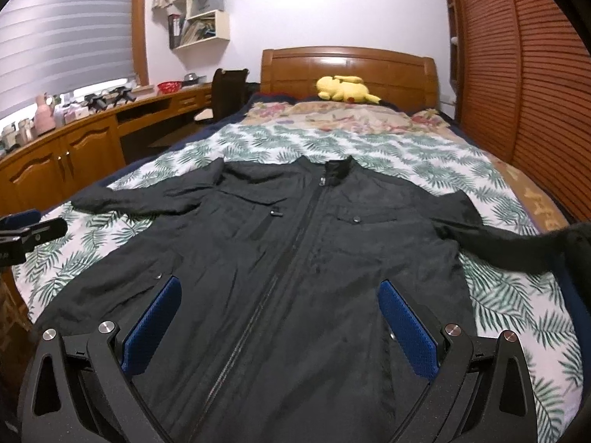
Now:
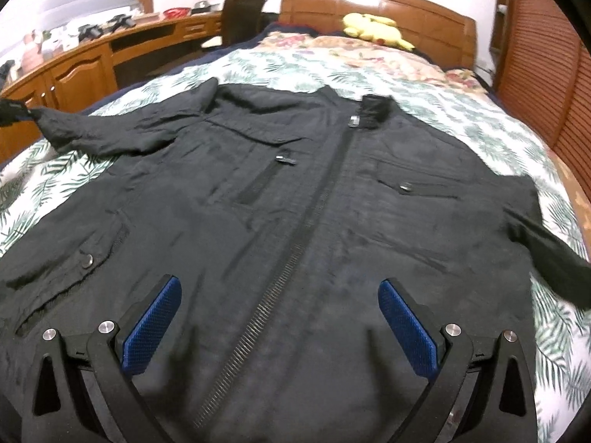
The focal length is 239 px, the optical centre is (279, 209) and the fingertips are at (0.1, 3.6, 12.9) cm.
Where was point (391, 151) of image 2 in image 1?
[348, 198]
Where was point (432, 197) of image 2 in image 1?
[375, 223]
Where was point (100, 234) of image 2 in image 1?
[162, 261]
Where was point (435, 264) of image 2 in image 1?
[374, 260]
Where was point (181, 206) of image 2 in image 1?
[216, 242]
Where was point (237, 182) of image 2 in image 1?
[248, 229]
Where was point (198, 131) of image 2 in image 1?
[214, 198]
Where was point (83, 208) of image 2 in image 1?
[143, 246]
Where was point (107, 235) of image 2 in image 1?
[167, 261]
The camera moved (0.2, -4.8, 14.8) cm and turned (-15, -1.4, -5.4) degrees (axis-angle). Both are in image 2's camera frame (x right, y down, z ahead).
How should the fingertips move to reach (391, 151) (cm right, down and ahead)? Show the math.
Same point in image 1: (348, 198)
Lens distortion: too large to triangulate
Depth by eye ~ 30.0 cm
Right of the camera ~ 15.7 cm
Down from the camera ~ -8.0 cm
Offset = (right, down, depth) - fingertips = (15.7, -8.0, 30.0) - (0.1, 3.6, 12.9) = (15.6, -11.6, 17.1) cm
Between the fingers? no
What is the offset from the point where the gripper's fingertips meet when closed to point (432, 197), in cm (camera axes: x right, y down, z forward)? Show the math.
Same point in image 1: (375, 223)
Lens distortion: too large to triangulate
Depth by eye ~ 23.4 cm
Right of the camera ~ 17.6 cm
Down from the camera ~ -1.3 cm
Offset = (right, down, depth) - fingertips = (17.6, -1.3, 23.4) - (0.1, 3.6, 12.9) = (17.5, -4.9, 10.5) cm
Between the fingers? no
